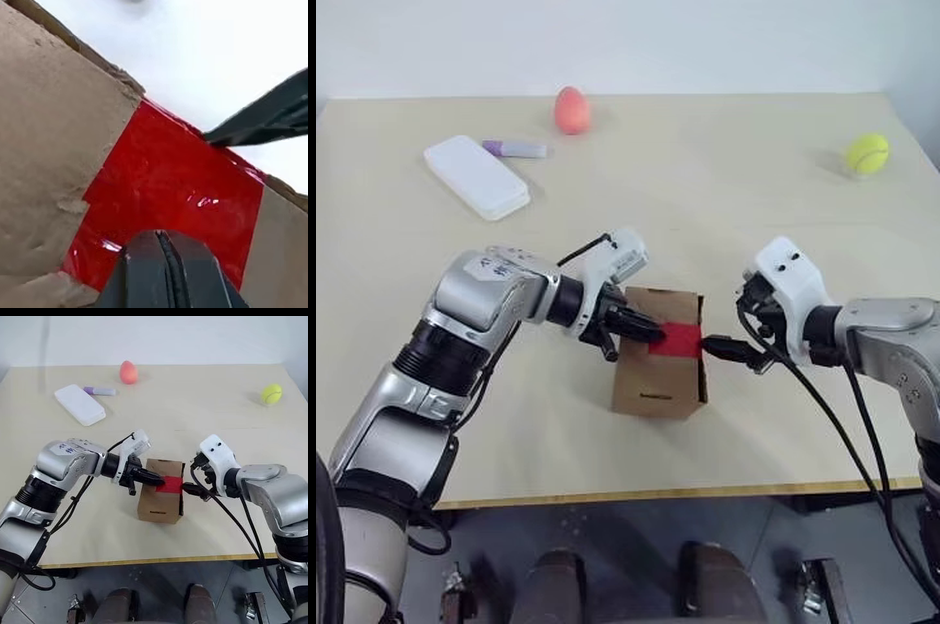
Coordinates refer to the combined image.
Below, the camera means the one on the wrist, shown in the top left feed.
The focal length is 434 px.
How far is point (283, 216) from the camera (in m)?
0.13
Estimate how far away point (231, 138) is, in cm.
13.2
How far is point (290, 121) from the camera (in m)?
0.12
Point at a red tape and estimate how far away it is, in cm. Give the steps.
Location: (167, 190)
Opposite edges: (92, 179), (245, 265)
Span in the image = sqrt((245 - 92)**2 + (265 - 179)**2) = 176 px
Actual span ~ 4.8 cm
Depth = focal length * actual span / span in the image = 434 * 4.8 / 176 = 11.8 cm
